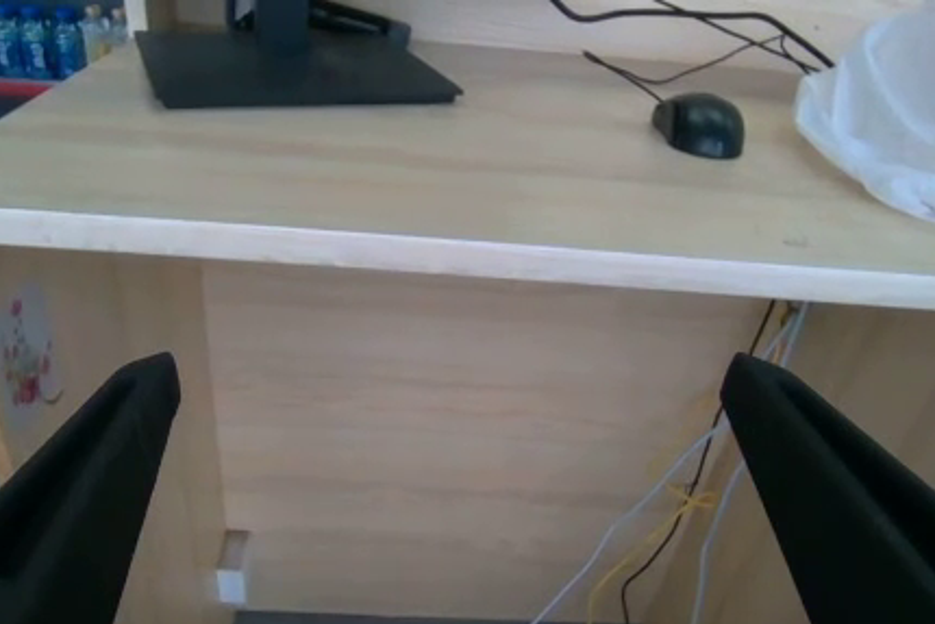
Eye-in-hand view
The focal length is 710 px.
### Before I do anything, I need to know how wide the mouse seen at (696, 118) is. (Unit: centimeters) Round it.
about 6 centimeters

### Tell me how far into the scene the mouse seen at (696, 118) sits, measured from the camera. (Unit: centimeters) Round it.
about 49 centimeters

